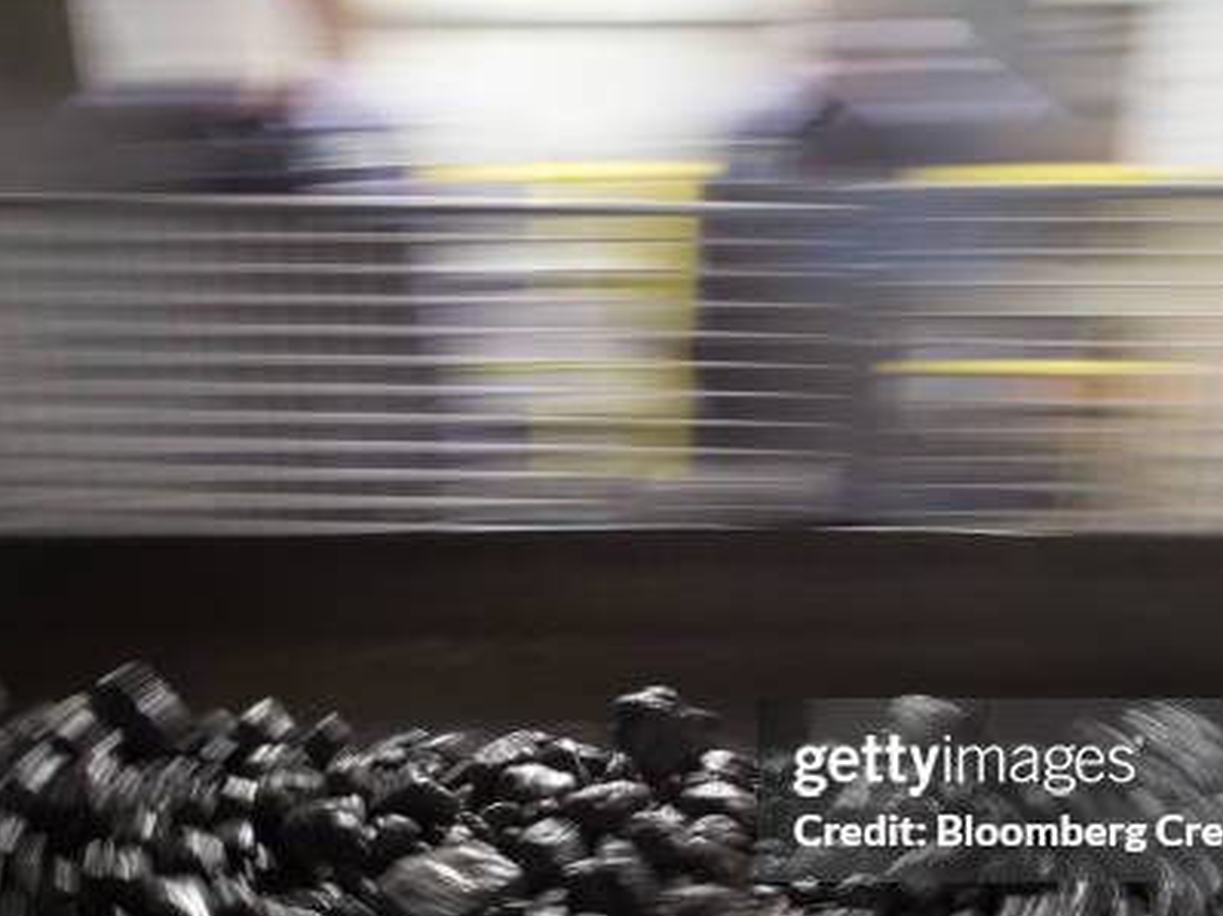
Less than 1.1 m from the camera: is that where the dark rock seen at (449, 883) is? Write 1 for yes and 0 for no.
=> 0
Less than 3 m from the camera: is that where the spot at (1095, 301) is? Write 1 for yes and 0 for no.
=> 1
Less than 2 m from the camera: is that where the spot at (47, 458) is? Write 1 for yes and 0 for no.
=> 1
Less than 2 m from the camera: is that where the spot at (642, 445) is? Write 1 for yes and 0 for no.
=> 1
Less than 0.67 m from the camera: is that where the spot at (835, 350) is? Write 1 for yes and 0 for no.
=> 0
Find the real distance, not the image one, between the spot at (47, 458) and the dark rock seen at (449, 883). I need it in m.
=> 0.56
How much is the distance from the spot at (642, 445) to the spot at (1095, 301), in m?
=> 0.44
